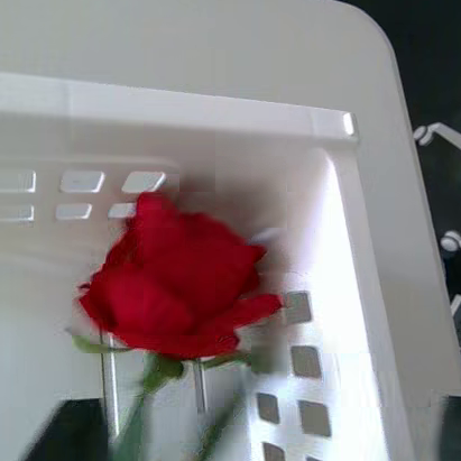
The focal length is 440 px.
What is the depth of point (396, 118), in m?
0.395
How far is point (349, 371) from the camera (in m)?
0.187
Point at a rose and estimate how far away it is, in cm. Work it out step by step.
Position in the image: (167, 279)
Opposite edges: (149, 349), (225, 226)
Size in the image = sqrt((225 - 149)**2 + (349 - 226)**2) = 145 px
Real size ~ 6.2 cm
Depth = focal length * real size / size in the image = 440 * 6.2 / 145 = 18.8 cm
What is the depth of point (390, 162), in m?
0.377
